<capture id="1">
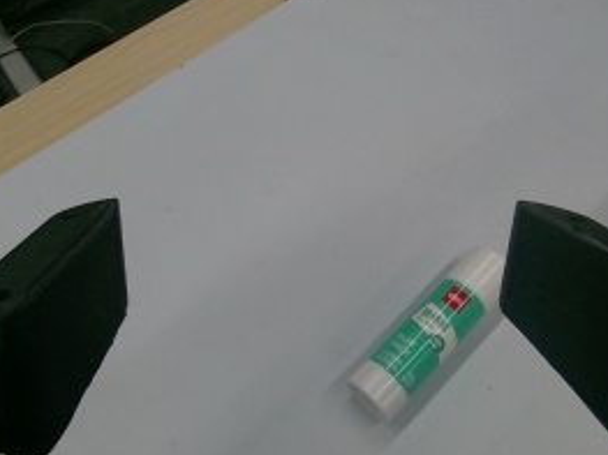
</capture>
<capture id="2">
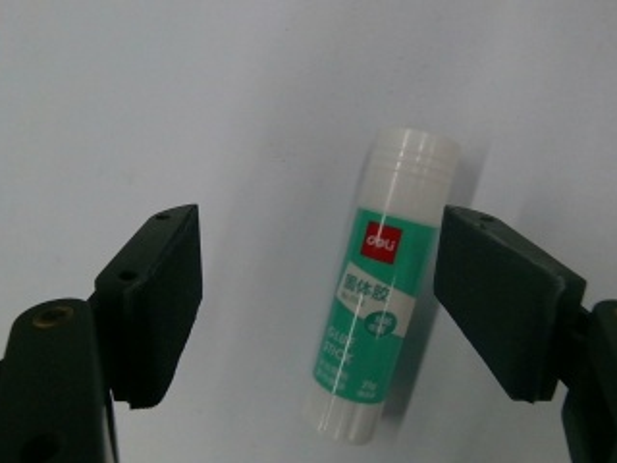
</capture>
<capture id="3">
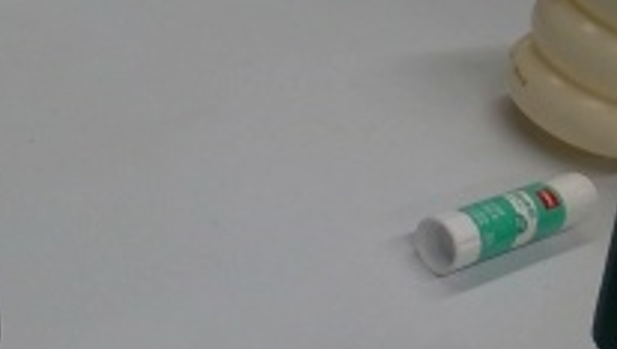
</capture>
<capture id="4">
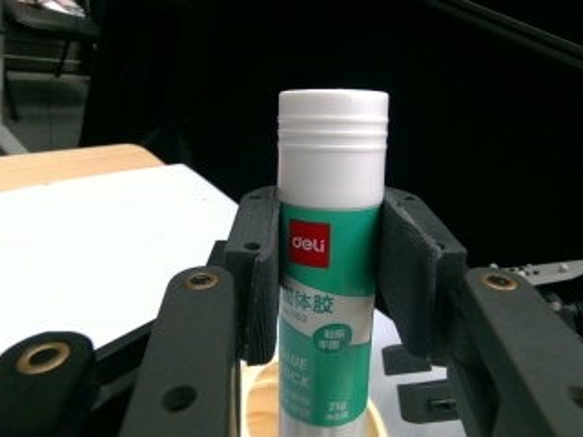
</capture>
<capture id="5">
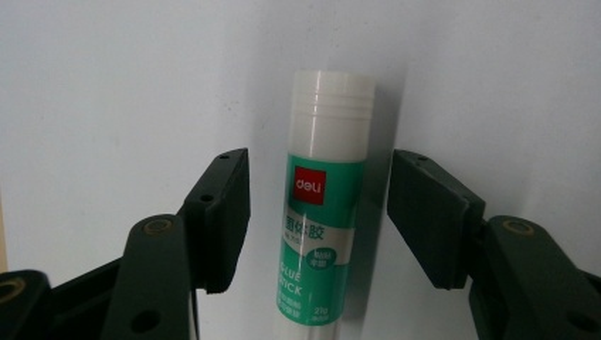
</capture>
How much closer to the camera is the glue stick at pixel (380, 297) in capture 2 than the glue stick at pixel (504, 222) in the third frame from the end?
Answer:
0.168 meters
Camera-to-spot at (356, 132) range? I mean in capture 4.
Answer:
0.080 meters
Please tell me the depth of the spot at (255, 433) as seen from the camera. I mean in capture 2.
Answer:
0.167 meters
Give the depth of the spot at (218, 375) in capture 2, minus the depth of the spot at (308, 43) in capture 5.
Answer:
0.061 meters
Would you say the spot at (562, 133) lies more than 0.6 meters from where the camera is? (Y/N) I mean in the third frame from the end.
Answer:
N
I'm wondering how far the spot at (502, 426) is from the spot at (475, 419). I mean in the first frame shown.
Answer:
0.012 meters
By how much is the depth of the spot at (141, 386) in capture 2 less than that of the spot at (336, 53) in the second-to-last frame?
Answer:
0.938 meters
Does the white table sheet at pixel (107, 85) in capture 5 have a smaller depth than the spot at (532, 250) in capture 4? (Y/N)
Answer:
Y
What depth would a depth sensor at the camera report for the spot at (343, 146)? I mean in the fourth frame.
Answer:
0.081 meters
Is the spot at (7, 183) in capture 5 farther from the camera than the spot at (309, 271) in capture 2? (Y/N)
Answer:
Y
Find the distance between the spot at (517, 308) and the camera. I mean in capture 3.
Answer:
0.284 meters
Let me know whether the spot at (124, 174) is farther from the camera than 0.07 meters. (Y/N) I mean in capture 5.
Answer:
Y
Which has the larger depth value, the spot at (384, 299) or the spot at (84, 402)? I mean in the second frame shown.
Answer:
the spot at (384, 299)
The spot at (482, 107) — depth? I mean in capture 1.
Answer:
0.335 meters
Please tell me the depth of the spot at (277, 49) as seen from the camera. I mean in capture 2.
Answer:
0.165 meters
